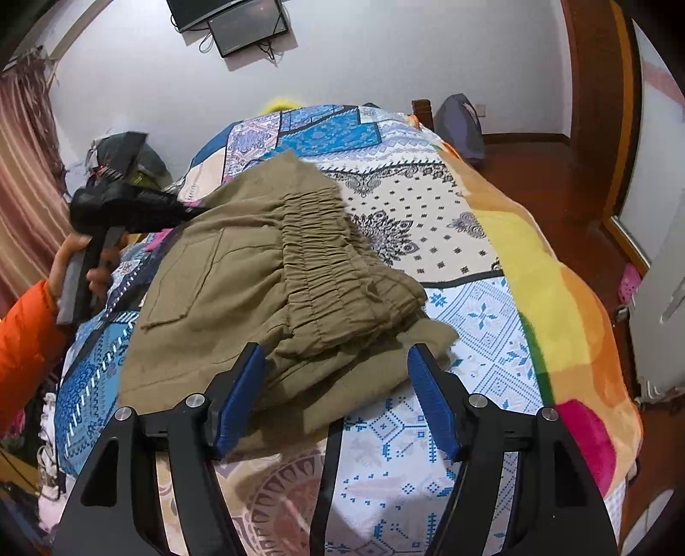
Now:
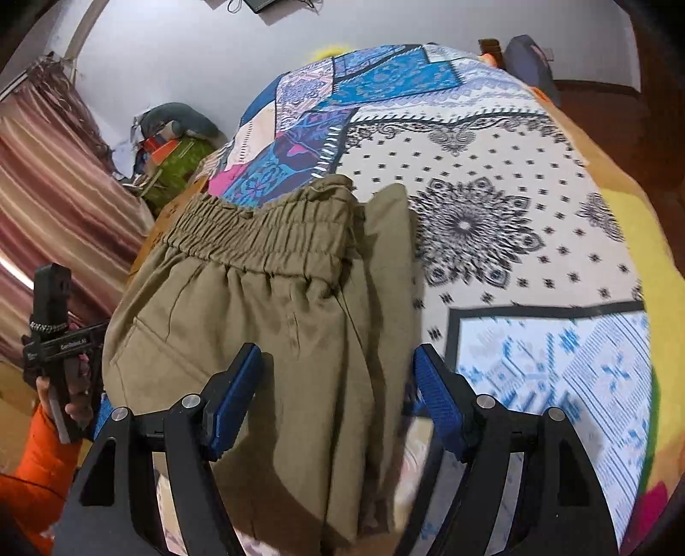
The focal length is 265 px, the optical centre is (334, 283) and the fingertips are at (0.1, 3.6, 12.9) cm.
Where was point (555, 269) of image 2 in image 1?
[426, 262]
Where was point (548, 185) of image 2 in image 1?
[429, 211]
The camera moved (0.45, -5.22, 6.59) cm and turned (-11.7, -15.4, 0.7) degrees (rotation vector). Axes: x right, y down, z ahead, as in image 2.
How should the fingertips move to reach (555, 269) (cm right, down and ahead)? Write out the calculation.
In image 1: (426, 262)
Lens distortion: large, but it has little effect on this depth
Corrected for the turn = (426, 262) rotated by (11.7, 15.4, -0.7) degrees = (522, 196)
Disparity in y = 196 - 269 = -73 px
Pixels from centre = 196 - 283 = -87 px
Depth = (focal length * move down - pixels from centre * move ahead) / disparity = (265 * (-5.22) - (-87) * 6.59) / (-73) = (-1383.3 - (-573.33)) / (-73) = -809.97 / (-73) = 11.1 cm
Right of the camera ≈ 12.6 cm
Down from the camera ≈ -0.8 cm
Offset = (right, down, depth) - fingertips = (12.6, -0.8, 11.1) - (0.1, 3.6, 12.9) = (12.5, -4.4, -1.8) cm
If I closed now, would that point be between the fingertips? no
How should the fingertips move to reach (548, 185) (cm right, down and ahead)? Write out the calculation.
In image 1: (429, 211)
Lens distortion: too large to triangulate
Estimated depth ≈ 13.6 cm
Right of the camera ≈ 15.7 cm
Down from the camera ≈ -7.2 cm
Offset = (right, down, depth) - fingertips = (15.7, -7.2, 13.6) - (0.1, 3.6, 12.9) = (15.6, -10.8, 0.7) cm
If I closed now, would that point be between the fingertips? no
